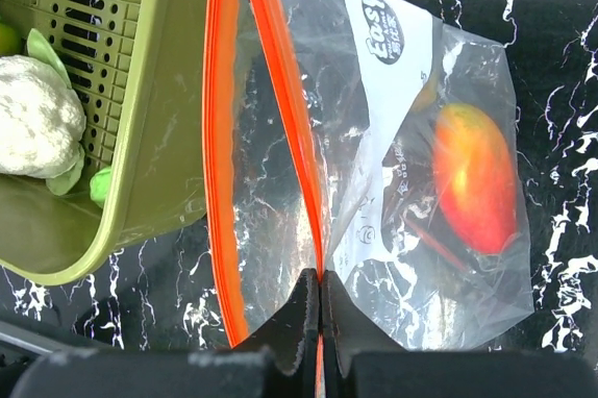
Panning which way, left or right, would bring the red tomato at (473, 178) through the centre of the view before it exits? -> Right.
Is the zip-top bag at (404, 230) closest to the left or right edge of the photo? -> Right.
